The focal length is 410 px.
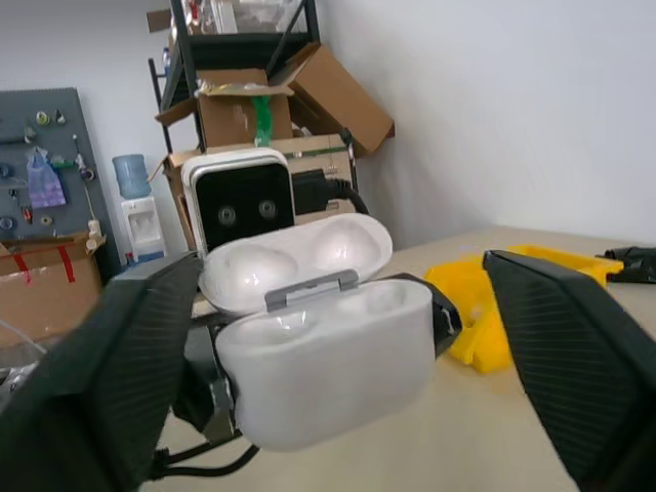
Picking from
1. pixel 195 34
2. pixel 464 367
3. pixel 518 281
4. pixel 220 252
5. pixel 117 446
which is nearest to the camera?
pixel 117 446

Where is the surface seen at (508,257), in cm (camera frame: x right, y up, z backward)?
(4.3, -0.3, -9.2)

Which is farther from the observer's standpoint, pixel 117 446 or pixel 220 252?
pixel 220 252

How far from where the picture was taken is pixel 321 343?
0.282ft

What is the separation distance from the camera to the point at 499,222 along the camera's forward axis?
0.919 meters

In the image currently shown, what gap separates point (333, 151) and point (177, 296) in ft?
3.241

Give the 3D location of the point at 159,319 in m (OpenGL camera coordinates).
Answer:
(-0.030, -0.013, -0.074)

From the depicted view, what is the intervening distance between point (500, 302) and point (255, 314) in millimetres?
59

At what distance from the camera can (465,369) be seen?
0.394m

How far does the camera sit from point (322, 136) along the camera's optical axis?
3.346ft

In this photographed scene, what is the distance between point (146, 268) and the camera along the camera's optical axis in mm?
82

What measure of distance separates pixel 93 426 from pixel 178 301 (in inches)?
1.23

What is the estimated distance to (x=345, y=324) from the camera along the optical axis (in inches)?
3.53

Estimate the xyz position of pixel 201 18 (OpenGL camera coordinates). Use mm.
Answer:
(-372, 699, -1230)

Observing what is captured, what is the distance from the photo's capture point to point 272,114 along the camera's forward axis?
3.249 ft

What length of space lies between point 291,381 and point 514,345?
5.0 centimetres

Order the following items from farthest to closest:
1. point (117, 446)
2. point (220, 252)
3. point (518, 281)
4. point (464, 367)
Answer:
point (464, 367) → point (220, 252) → point (518, 281) → point (117, 446)

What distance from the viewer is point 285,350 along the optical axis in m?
0.084

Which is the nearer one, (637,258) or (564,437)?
(564,437)

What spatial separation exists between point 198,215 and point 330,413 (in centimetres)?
8.1

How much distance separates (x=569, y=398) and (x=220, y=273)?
0.088m

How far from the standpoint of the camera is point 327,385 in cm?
8.8
